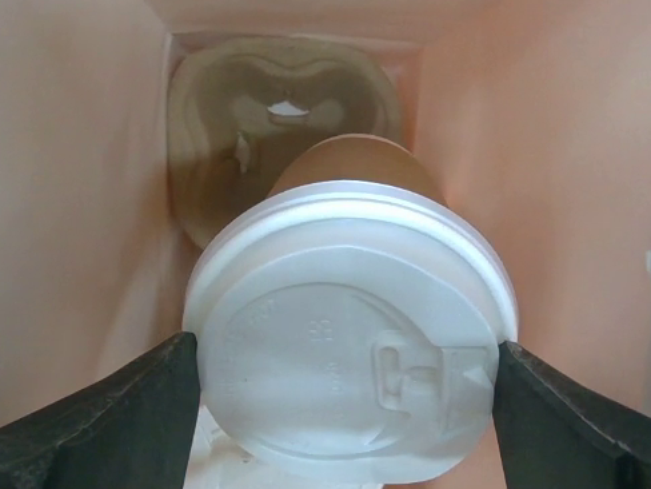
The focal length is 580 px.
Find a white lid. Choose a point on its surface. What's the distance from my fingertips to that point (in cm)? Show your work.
Where the fingertips would meet: pixel (345, 348), depth ≈ 14.9 cm
White lid: pixel (350, 311), depth ≈ 13.2 cm
Forward = object depth − fingertip depth = 13.2 − 14.9 = -1.7 cm
Right of the fingertips ≈ 0.1 cm
Down from the fingertips ≈ -1.0 cm
Distance = √(forward² + right² + down²) = √((-1.7)² + 0.1² + (-1.0)²) = 2.0 cm
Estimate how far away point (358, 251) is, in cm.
12.5
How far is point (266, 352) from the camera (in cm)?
14.0
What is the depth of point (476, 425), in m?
0.140
